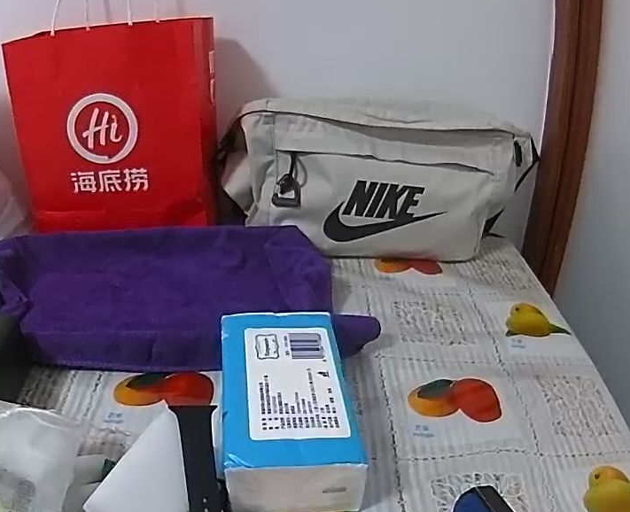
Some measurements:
The distance separating the surface at (143, 264) and the surface at (152, 351) is roughly 0.184 metres.
The surface at (368, 259) sits 0.661 metres from the camera.
As for the surface at (143, 264) and the surface at (152, 351), the farther away is the surface at (143, 264).
Behind the surface at (114, 376), at a greater camera distance, sits the surface at (432, 271), by 0.204 metres.
